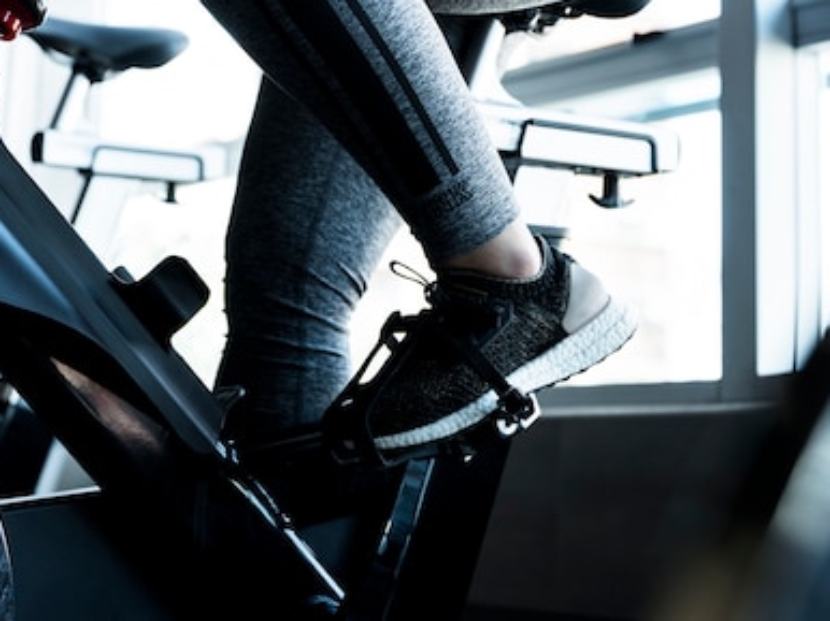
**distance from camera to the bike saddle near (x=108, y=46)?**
Approx. 3.405 metres.

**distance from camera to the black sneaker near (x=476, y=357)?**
Approx. 2.203 metres.

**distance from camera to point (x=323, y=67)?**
Approx. 2.141 metres.

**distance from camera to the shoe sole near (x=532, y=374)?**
Approx. 2.243 metres.

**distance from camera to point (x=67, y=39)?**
Approx. 3.392 metres.

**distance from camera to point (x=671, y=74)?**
Approx. 3.897 metres.

